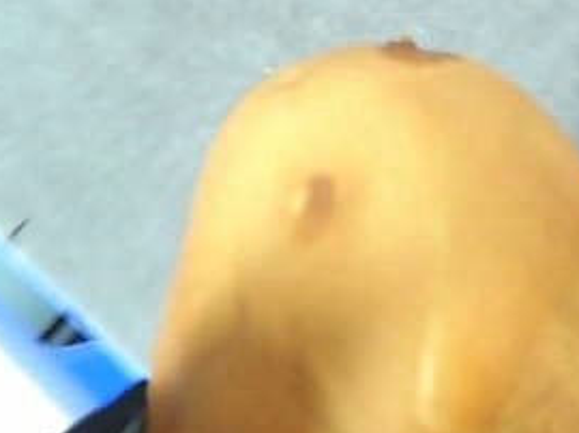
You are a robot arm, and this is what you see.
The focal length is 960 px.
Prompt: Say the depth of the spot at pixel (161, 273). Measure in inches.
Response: 11.1

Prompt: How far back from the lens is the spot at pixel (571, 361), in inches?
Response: 3.8

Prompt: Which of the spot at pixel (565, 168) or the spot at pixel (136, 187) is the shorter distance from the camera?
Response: spot at pixel (565, 168)

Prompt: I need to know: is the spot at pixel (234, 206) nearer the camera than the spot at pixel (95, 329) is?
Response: Yes.

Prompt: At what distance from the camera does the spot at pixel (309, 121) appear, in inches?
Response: 4.1

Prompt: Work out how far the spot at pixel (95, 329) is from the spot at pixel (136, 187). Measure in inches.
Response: 1.7

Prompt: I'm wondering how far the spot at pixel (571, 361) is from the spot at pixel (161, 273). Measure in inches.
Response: 7.7

